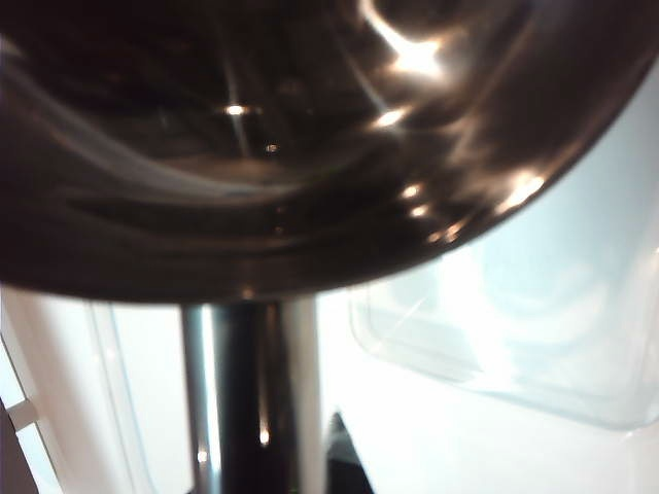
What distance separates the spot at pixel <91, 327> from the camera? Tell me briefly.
33.1 centimeters from the camera.

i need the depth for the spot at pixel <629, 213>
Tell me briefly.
The camera is 14.3 centimeters from the spot at pixel <629, 213>.

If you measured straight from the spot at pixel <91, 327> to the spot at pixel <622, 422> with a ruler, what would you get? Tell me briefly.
They're about 32.1 centimeters apart.

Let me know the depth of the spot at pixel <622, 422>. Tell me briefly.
About 16.1 centimeters from the camera.

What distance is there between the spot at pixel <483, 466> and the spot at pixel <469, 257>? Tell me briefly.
9.1 centimeters

